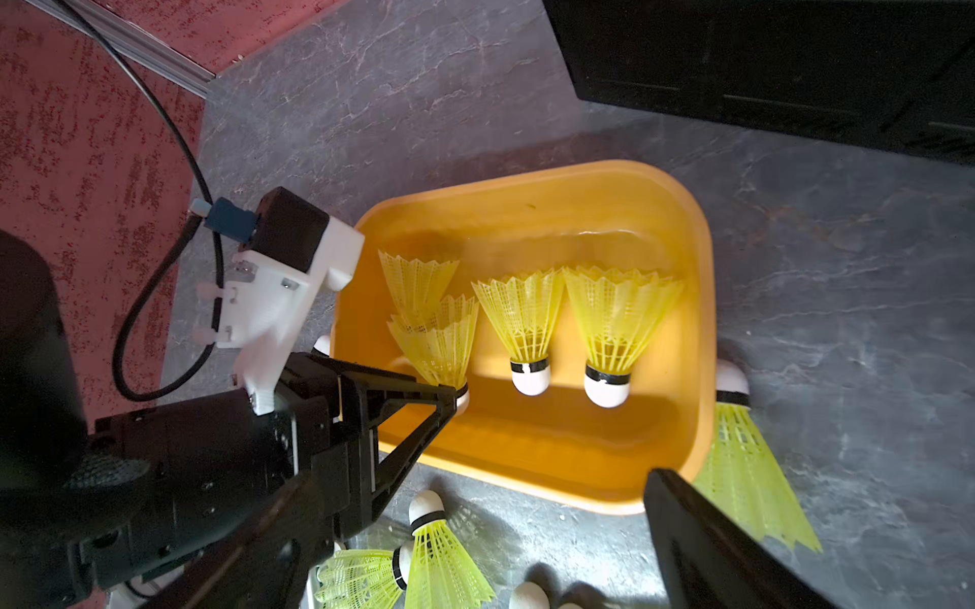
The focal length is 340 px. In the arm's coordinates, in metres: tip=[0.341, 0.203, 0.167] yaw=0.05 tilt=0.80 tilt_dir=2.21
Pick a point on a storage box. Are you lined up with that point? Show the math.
Storage box: pixel (702, 316)
Spot straight below the gripper: (597, 420)
Offset right in the picture ≈ 0.060 m
Offset up in the picture ≈ 0.053 m
Picture right, in the arm's axes = (cos(yaw), sin(yaw)) = (cos(0.05), sin(0.05)) = (0.999, 0.050)
Picture up, in the arm's axes = (-sin(yaw), cos(yaw)) = (-0.050, 0.999)
Move = offset right × picture right + offset up × picture up = 0.060 × (0.999, 0.050) + 0.053 × (-0.050, 0.999) = (0.057, 0.056) m
Goal = tip + move = (0.341, 0.203) + (0.057, 0.056) = (0.398, 0.259) m
Length of the move = √(0.057² + 0.056²) = 0.080 m
Lined up (within 0.02 m)? 0.080 ≥ 0.02, so no
